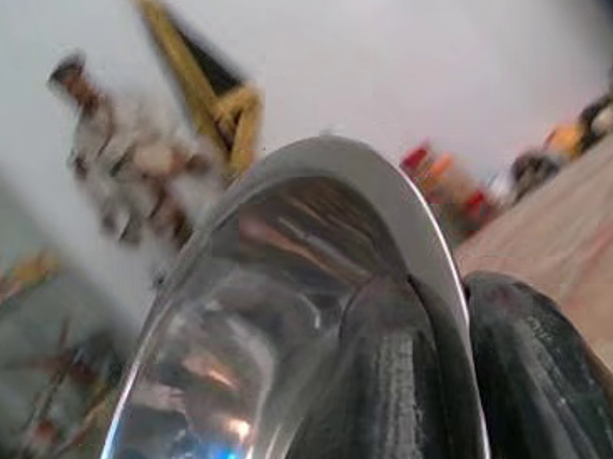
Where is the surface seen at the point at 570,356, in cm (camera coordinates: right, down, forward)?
(2.8, 1.4, 6.9)

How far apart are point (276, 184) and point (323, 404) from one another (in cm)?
10.8

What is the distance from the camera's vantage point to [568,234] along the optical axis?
77.8 centimetres

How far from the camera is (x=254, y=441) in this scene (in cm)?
20.2

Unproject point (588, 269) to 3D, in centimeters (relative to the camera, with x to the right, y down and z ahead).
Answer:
(27.8, 4.0, 64.1)

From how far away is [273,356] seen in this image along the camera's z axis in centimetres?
20.1

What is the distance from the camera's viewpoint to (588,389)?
0.212ft

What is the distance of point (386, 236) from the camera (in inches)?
4.29

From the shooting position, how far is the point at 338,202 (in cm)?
14.8

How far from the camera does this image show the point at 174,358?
213mm

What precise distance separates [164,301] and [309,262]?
56mm

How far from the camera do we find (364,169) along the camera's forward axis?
0.419 ft

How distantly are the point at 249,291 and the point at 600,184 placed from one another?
781 mm

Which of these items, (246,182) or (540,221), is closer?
(246,182)

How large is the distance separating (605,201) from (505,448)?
81.2 cm

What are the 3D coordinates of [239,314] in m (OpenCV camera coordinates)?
(-0.020, 0.026, 0.205)

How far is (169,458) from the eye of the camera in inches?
8.14

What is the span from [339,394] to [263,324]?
0.441ft

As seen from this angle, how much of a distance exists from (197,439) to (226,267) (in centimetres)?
5.4
